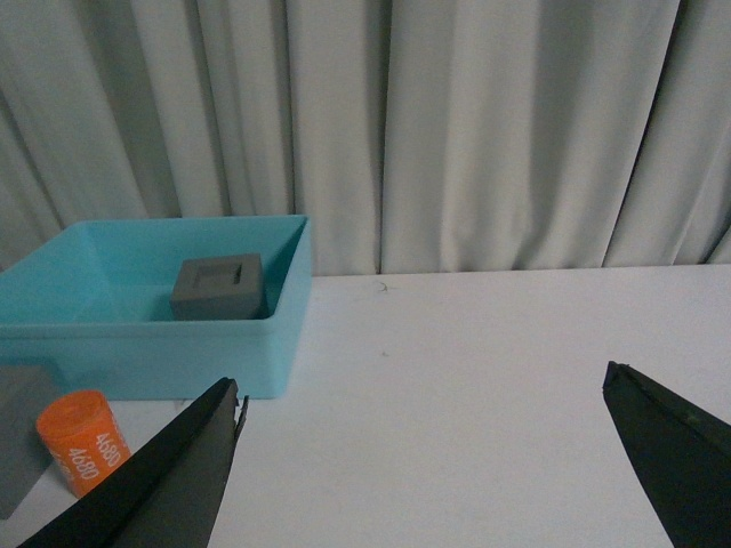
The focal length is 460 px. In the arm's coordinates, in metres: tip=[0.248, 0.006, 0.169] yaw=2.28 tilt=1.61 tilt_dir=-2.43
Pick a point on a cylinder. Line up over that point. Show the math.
Cylinder: at (81, 440)
Spot straight below the gripper: below the image
Offset right in the image ~ -0.229 m
Offset up in the image ~ 0.163 m
Image right, in the arm's axes = (cos(yaw), sin(yaw)) = (cos(2.28), sin(2.28)) = (-0.651, 0.759)
Image up, in the arm's axes = (-sin(yaw), cos(yaw)) = (-0.759, -0.651)
Move = offset right * image right + offset up * image up = -0.229 * (-0.651, 0.759) + 0.163 * (-0.759, -0.651) = (0.025, -0.280) m
Goal = tip + move = (0.248, 0.006) + (0.025, -0.280) = (0.273, -0.274) m
Length of the move = sqrt(0.025**2 + (-0.280)**2) = 0.281 m
Lined up before the move (within 0.02 m)? 0.281 >= 0.02, so no
